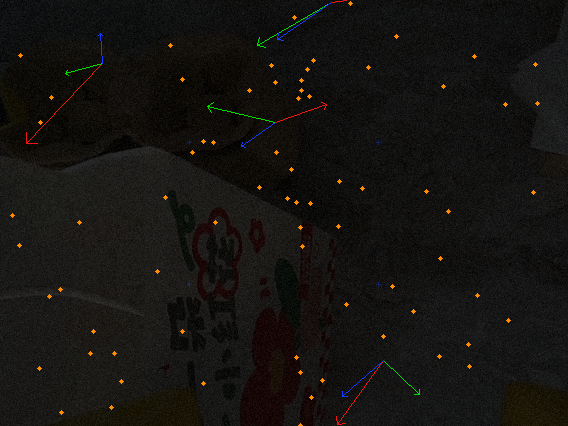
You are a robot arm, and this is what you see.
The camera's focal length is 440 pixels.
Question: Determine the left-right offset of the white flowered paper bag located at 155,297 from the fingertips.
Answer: 8.3 cm left

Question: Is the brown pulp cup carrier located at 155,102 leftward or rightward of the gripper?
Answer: left

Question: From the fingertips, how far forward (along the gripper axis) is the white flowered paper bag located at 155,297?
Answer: 9.1 cm

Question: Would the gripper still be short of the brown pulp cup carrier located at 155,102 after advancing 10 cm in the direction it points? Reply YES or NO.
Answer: YES

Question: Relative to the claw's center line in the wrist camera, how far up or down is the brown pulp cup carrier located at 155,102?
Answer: 2.3 cm up

